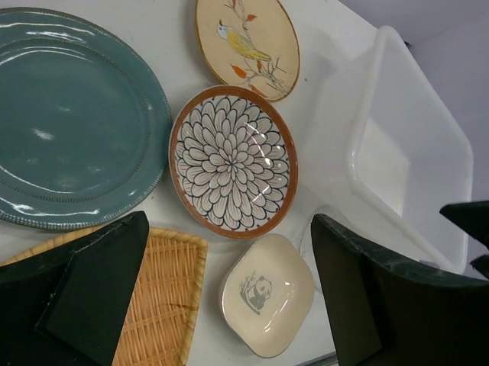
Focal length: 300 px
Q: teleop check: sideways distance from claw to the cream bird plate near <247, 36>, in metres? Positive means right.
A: 0.015
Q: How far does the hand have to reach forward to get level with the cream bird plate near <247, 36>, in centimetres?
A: 39.1
